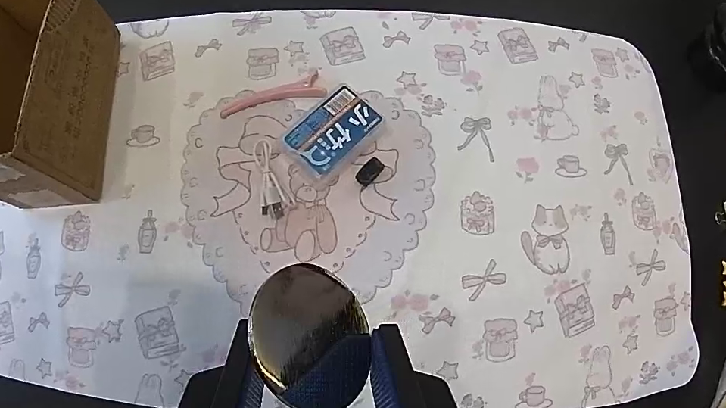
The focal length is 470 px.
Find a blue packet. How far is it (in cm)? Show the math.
Location: (331, 132)
Endpoints: (301, 158), (364, 100)
Size in pixels = sqrt((364 - 301)^2 + (158 - 100)^2) = 86 px
Physical size: about 7.4 cm
Depth = focal length * physical size / size in pixels = 470 * 7.4 / 86 = 40.4 cm
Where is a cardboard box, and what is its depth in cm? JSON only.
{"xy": [23, 125], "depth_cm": 29.2}
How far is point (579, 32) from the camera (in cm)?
43.0
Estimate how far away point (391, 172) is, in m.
0.40
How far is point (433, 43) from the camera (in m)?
0.43
